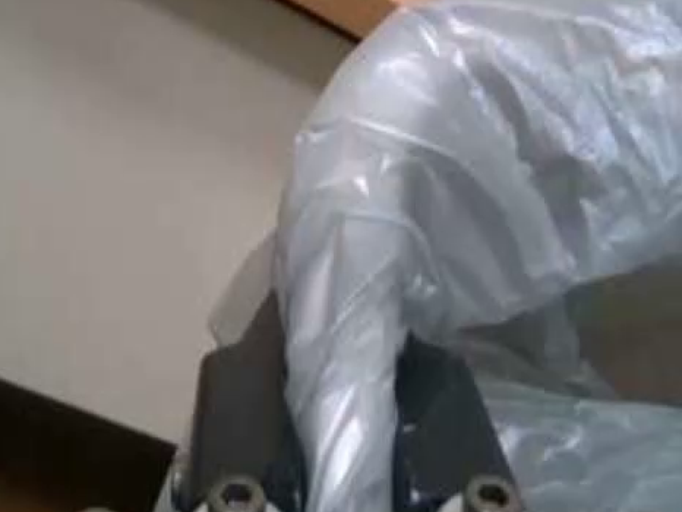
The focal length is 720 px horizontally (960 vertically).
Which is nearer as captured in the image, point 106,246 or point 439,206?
point 439,206

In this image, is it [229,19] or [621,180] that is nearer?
[621,180]

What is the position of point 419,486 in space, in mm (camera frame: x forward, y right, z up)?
(104, 11, -25)

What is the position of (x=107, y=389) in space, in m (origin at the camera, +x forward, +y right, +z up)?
(0.262, -0.089, -0.038)

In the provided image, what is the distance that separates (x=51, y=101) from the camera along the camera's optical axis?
226mm

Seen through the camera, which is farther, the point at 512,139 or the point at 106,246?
the point at 106,246

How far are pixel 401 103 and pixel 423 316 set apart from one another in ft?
0.10

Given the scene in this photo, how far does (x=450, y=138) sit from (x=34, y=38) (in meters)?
0.15

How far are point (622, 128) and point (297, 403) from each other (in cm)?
7.6

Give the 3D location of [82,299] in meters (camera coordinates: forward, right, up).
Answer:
(0.249, -0.093, -0.011)

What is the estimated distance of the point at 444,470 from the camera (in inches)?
4.21

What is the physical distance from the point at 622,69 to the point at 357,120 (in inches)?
2.03

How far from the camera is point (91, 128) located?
0.23 metres

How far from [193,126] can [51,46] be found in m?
0.05

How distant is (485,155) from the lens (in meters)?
0.14

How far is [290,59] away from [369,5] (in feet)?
0.10

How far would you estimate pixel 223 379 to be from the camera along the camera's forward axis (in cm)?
11.8

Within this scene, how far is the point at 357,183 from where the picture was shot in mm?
129

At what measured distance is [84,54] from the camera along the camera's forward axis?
0.732 ft

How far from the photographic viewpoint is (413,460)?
10.8 cm

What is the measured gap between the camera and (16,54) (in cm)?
22.0
